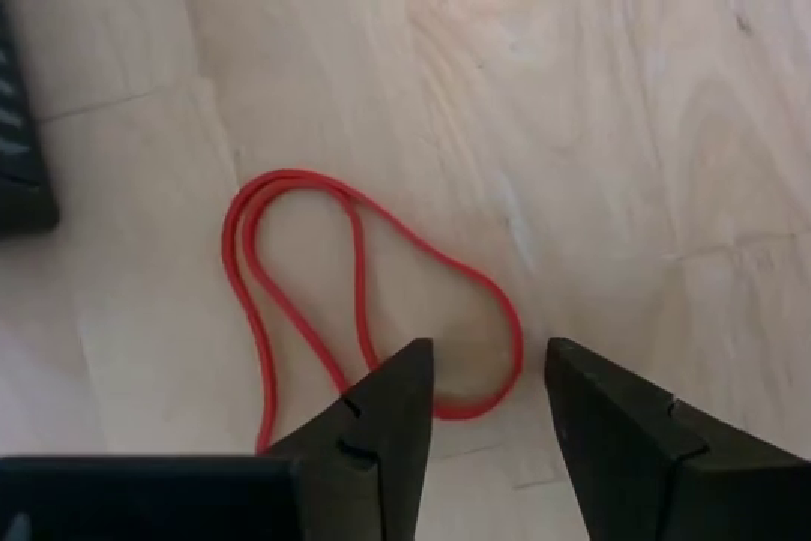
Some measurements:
### Please state the horizontal and vertical adjustment that aligns the gripper's axis with the small black slotted plastic bin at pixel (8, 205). Give it in inches.
left by 3.9 / up by 1.3

